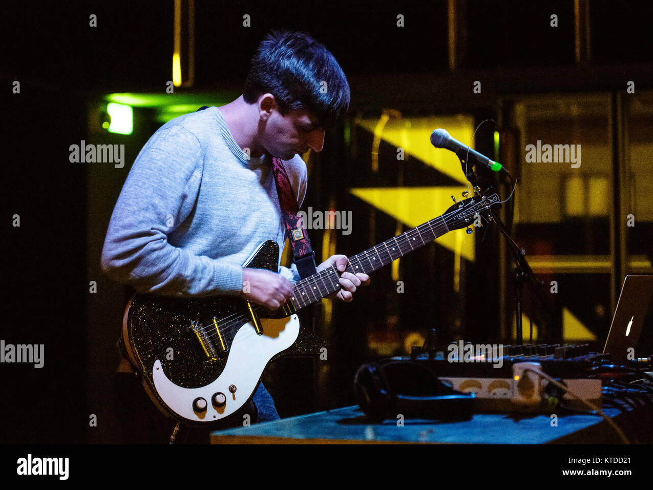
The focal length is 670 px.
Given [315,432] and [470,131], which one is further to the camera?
[470,131]

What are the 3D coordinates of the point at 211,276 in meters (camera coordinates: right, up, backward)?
(-0.31, -0.08, -1.80)

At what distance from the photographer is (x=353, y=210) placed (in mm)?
4544

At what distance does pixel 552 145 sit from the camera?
4505mm

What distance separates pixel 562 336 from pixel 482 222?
8.00ft

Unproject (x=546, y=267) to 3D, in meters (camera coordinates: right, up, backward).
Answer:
(1.42, -0.15, -4.37)

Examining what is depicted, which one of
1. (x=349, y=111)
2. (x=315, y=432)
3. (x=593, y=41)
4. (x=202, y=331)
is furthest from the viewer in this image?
(x=349, y=111)

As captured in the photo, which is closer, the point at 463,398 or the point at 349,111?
the point at 463,398

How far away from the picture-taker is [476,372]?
1.74 m

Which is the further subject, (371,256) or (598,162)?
(598,162)

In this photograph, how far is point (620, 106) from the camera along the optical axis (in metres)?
4.32

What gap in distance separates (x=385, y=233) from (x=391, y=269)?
0.24 m

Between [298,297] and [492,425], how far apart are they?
72 cm

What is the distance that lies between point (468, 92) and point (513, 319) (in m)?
1.49

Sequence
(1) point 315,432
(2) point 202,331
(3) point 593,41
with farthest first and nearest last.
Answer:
(3) point 593,41 > (2) point 202,331 > (1) point 315,432

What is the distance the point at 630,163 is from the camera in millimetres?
4315

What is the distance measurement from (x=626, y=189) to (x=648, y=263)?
48cm

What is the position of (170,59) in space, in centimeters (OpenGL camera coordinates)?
(-90, 107, -388)

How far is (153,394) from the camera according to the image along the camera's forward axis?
1.75 m

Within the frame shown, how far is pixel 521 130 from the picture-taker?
4454 millimetres

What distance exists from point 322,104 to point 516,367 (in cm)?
90

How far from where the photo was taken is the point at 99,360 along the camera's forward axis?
4198 millimetres

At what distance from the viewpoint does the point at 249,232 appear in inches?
78.1
